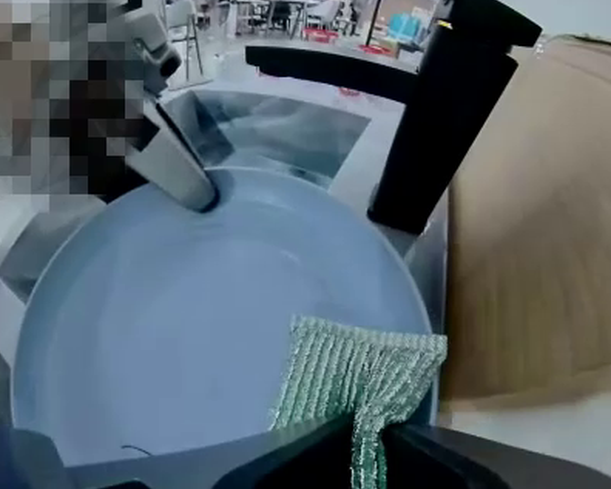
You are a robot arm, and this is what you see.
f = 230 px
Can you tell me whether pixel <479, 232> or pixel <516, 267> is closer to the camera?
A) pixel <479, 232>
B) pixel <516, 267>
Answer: B) pixel <516, 267>
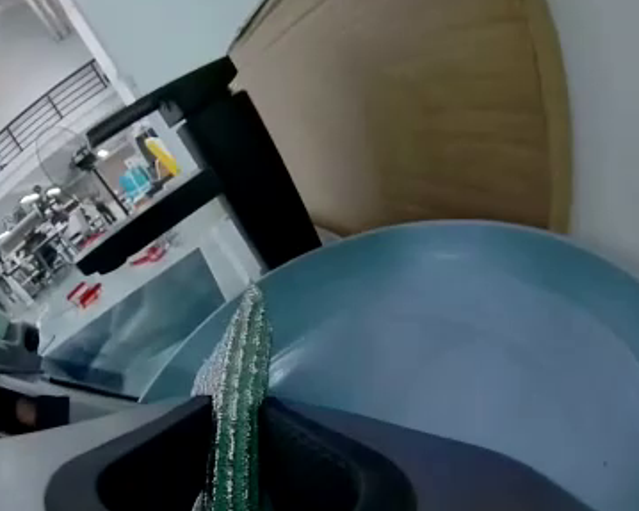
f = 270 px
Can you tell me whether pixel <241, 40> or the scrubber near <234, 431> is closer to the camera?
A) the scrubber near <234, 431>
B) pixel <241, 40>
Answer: A) the scrubber near <234, 431>
